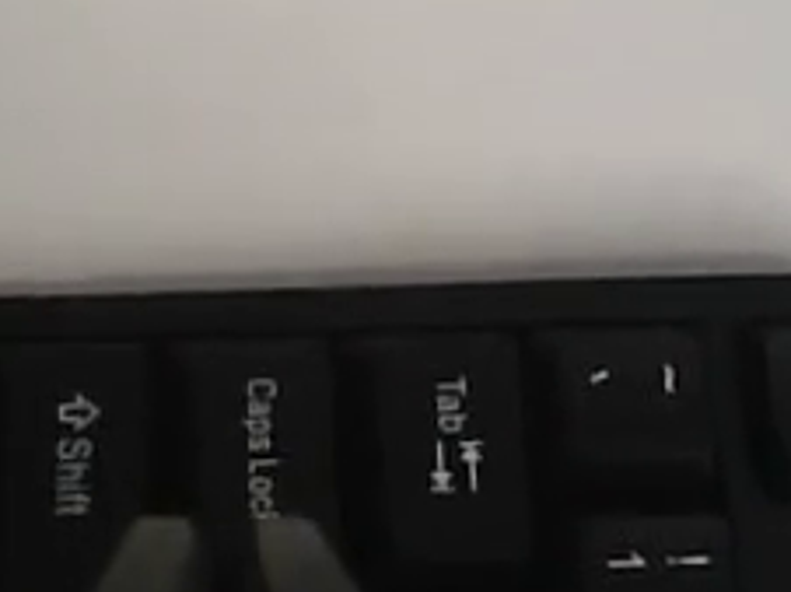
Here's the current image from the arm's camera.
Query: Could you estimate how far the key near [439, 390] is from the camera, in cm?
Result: Approximately 17.3 cm
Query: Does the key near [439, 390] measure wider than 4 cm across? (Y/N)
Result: N
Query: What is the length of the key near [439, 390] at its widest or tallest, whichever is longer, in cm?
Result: Approximately 2.4 cm
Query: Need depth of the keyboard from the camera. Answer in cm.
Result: Approximately 16.6 cm
